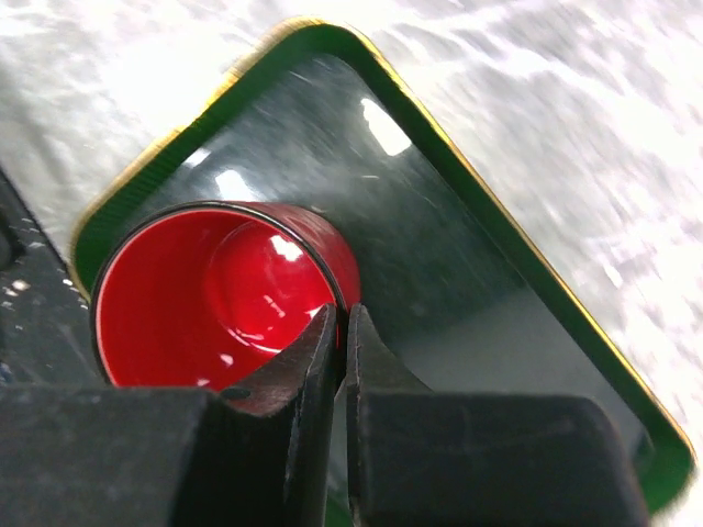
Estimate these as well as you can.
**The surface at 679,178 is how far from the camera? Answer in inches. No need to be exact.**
approximately 9 inches

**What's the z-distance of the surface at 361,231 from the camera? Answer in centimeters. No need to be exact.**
approximately 23 centimeters

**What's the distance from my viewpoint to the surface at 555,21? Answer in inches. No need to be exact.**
approximately 8 inches

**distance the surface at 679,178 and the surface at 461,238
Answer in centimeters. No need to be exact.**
approximately 12 centimeters

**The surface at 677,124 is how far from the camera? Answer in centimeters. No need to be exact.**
approximately 22 centimeters

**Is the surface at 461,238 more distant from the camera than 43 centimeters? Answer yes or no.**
no

